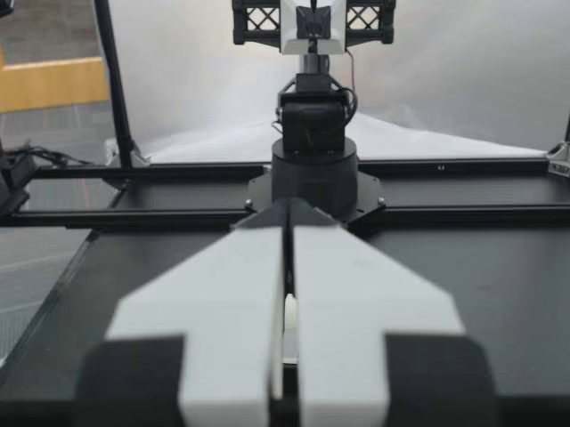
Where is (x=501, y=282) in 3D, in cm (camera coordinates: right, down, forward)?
(26.2, 7.2, 67.5)

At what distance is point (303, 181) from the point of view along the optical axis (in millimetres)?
663

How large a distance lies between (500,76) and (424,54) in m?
0.153

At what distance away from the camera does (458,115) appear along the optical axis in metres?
1.143

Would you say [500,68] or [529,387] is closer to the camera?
[529,387]

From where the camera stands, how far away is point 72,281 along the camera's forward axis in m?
0.696

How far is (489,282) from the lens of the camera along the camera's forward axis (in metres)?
0.676

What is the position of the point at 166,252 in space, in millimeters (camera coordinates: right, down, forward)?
(-155, 41, 756)

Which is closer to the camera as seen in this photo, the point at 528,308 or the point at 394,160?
the point at 528,308

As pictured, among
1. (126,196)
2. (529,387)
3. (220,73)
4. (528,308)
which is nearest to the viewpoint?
(529,387)

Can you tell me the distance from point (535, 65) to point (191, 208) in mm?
678

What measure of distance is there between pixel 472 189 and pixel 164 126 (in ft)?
1.925

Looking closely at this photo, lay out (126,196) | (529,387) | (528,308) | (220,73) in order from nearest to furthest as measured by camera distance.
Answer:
(529,387), (528,308), (126,196), (220,73)

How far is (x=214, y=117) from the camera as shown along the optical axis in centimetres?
115.1

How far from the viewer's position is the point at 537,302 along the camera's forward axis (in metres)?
0.637

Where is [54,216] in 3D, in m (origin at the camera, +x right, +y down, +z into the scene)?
(-0.327, -0.008, 0.815)

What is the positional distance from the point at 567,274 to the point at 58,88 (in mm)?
2829

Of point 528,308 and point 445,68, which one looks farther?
point 445,68

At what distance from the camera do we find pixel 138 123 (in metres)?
1.080

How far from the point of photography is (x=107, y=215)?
81.8 centimetres

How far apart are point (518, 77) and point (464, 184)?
0.891 feet

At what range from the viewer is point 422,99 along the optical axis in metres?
1.172

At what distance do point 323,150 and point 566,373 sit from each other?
0.342 meters
